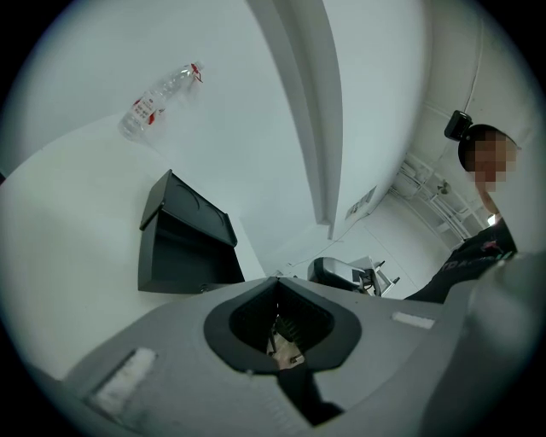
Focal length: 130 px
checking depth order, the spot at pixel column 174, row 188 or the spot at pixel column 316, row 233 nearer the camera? The spot at pixel column 174, row 188
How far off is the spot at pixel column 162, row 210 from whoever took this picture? 183 mm
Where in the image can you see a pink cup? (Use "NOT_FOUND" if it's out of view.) NOT_FOUND
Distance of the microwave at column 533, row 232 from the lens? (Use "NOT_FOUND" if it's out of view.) NOT_FOUND
